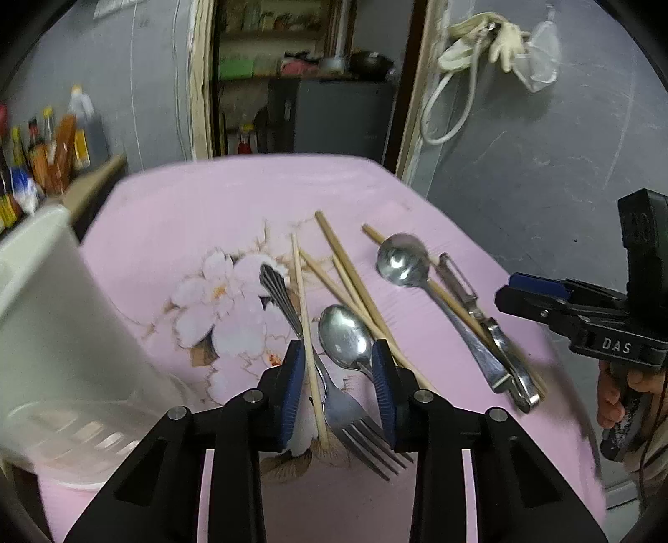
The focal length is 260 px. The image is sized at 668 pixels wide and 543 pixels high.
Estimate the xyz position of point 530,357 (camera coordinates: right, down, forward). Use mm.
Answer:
(166, 64, 165)

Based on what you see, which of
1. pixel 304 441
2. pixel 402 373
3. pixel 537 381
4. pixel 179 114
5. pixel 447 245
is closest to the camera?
pixel 402 373

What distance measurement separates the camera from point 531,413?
0.133 m

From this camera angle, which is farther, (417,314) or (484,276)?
(484,276)

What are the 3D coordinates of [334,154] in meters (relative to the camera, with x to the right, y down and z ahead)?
(-0.006, -0.605, 1.116)

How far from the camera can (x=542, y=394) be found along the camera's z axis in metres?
0.135

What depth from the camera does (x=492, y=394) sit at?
0.483 ft

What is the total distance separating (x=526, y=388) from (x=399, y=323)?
0.112 meters

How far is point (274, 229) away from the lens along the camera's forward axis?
0.248 meters

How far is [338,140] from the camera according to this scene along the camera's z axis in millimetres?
1070

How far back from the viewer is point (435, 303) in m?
0.201

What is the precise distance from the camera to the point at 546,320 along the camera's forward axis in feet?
0.383

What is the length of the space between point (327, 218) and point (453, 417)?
24.0 centimetres

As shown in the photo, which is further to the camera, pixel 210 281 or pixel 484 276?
pixel 484 276

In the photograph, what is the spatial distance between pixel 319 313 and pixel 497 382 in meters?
0.144

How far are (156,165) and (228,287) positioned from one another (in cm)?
63.7

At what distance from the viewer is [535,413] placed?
0.432ft

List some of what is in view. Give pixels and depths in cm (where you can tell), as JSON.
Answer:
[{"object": "white plastic caddy", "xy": [46, 326]}, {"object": "steel fork", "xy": [334, 397], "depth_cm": 14.5}, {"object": "pink cloth", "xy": [201, 217], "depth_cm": 24.7}, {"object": "pale wooden chopstick", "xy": [307, 334]}]
